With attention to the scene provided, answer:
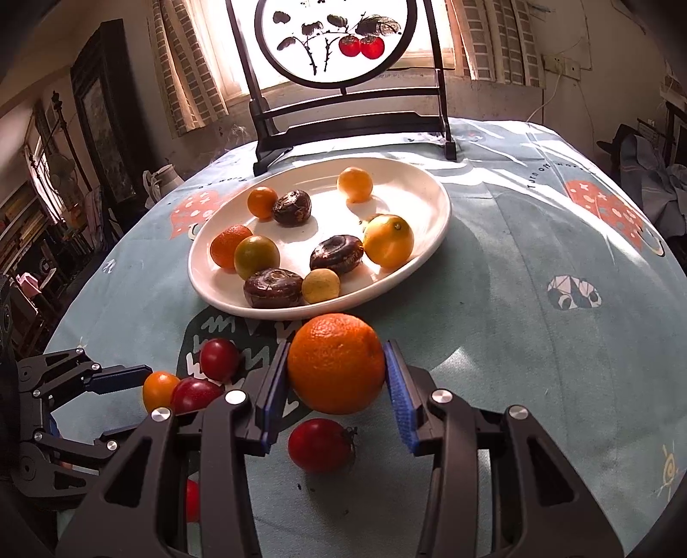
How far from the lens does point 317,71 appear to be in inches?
14.40

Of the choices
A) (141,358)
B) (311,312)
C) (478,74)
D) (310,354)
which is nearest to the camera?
(310,354)

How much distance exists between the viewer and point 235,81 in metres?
0.919

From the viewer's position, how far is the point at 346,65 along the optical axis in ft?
1.115

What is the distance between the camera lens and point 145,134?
107.1cm

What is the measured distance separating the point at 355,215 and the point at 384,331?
14.0 cm

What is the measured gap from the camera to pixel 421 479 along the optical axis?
0.099 meters

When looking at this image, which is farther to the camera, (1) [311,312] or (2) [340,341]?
(1) [311,312]

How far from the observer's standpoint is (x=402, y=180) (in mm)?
283

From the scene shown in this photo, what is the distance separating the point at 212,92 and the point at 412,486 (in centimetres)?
134.6

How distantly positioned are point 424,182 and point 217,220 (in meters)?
0.235

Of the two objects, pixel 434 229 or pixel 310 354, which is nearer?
pixel 310 354

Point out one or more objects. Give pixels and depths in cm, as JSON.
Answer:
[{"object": "small orange fruit", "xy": [159, 388], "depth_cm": 13.6}, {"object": "white oval plate", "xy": [429, 244], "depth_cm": 16.8}, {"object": "round painted screen", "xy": [339, 56], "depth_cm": 33.0}]

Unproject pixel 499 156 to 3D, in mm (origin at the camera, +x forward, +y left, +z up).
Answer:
(322, -246, 191)

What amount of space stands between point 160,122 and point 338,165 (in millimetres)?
1472

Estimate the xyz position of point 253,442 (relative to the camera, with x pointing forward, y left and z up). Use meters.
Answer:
(0.062, 0.025, -0.047)

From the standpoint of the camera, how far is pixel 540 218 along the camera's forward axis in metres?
0.200

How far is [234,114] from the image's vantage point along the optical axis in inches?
39.50
